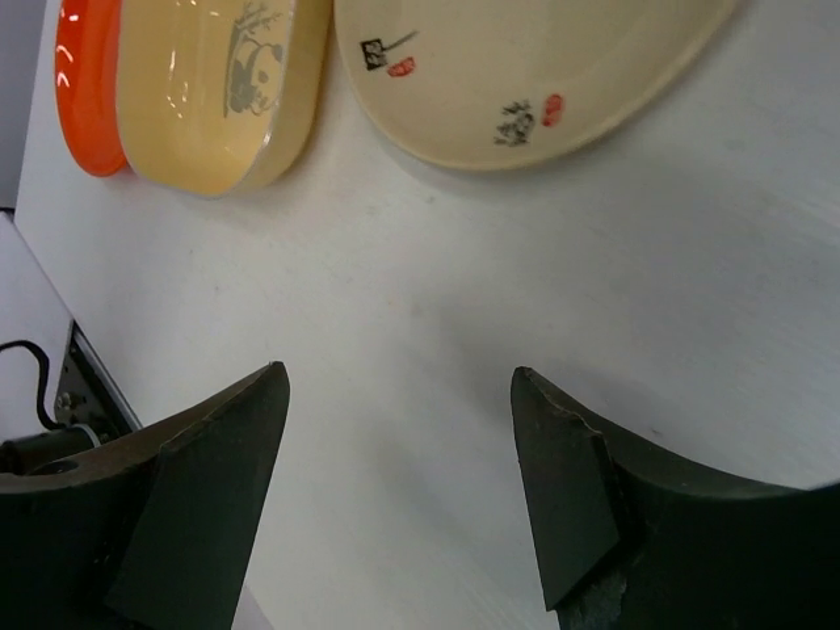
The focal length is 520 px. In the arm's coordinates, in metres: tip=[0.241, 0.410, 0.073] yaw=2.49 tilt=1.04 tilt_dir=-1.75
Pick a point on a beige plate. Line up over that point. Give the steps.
Beige plate: at (477, 84)
Going straight down, the gripper lands at: (487, 367)
Gap right in the picture ~ -0.001 m
Gap up in the picture ~ 0.101 m
Picture right, in the arm's axes = (cos(yaw), sin(yaw)) = (cos(2.49), sin(2.49)) = (-0.795, 0.606)
Picture up, in the arm's axes = (-sin(yaw), cos(yaw)) = (-0.606, -0.795)
Move = gap right * picture right + gap up * picture up = -0.001 * (-0.795, 0.606) + 0.101 * (-0.606, -0.795) = (-0.060, -0.081) m
Goal = tip + move = (0.241, 0.410) + (-0.060, -0.081) = (0.181, 0.329) m
Distance to move = sqrt((-0.060)**2 + (-0.081)**2) = 0.101 m
Lined up to begin with (within 0.02 m)? 0.101 >= 0.02, so no
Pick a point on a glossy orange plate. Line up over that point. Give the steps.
Glossy orange plate: at (88, 22)
Going straight down, the gripper lands at: (487, 367)
Gap right in the picture ~ -0.303 m
Gap up in the picture ~ 0.218 m
Picture right, in the arm's axes = (cos(yaw), sin(yaw)) = (cos(2.49), sin(2.49)) = (-0.795, 0.606)
Picture up, in the arm's axes = (-sin(yaw), cos(yaw)) = (-0.606, -0.795)
Move = gap right * picture right + gap up * picture up = -0.303 * (-0.795, 0.606) + 0.218 * (-0.606, -0.795) = (0.109, -0.357) m
Goal = tip + move = (0.241, 0.410) + (0.109, -0.357) = (0.350, 0.053) m
Distance to move = sqrt(0.109**2 + (-0.357)**2) = 0.373 m
Lined up to begin with (within 0.02 m)? 0.373 >= 0.02, so no
